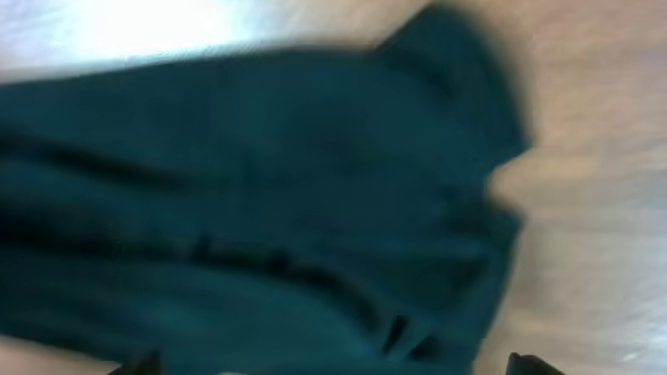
distance from camera to pixel (291, 321) (m)	0.27
pixel (291, 321) / pixel (88, 118) distance (m)	0.17
pixel (422, 344) camera distance (m)	0.25
